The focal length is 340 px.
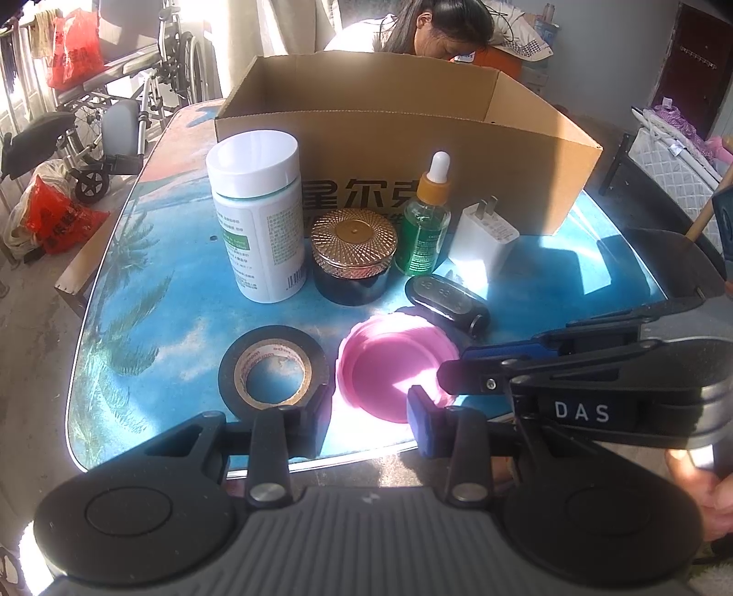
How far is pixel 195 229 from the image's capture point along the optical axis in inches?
10.93

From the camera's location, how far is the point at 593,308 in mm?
265

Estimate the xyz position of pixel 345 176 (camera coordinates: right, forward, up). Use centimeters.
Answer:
(-1.7, 23.2, 9.6)

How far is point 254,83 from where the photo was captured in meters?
0.27

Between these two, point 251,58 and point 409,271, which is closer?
point 409,271

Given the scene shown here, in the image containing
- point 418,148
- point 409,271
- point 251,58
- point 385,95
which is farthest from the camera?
point 251,58

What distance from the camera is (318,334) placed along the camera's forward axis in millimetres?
225

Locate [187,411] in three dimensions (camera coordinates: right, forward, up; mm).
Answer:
(-112, 184, -62)

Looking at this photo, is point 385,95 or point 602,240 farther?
point 385,95

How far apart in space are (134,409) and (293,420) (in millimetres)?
156

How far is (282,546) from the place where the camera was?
0.146 ft

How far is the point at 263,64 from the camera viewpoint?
31.2 centimetres

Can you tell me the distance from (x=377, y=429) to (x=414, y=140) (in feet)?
0.62

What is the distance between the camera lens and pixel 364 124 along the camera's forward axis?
19.9cm

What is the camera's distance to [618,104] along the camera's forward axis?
2147mm

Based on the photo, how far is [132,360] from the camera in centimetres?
19.7

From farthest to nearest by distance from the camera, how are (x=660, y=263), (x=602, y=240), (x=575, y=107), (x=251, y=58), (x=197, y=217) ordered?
1. (x=575, y=107)
2. (x=251, y=58)
3. (x=660, y=263)
4. (x=602, y=240)
5. (x=197, y=217)

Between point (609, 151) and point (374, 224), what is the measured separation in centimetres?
264.0

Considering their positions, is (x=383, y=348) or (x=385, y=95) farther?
(x=385, y=95)

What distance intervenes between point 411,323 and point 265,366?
0.09 m

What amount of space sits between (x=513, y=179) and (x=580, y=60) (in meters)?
2.88

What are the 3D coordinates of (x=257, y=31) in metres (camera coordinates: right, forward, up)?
(-0.419, 0.914, 1.051)

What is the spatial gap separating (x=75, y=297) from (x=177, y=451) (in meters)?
0.81
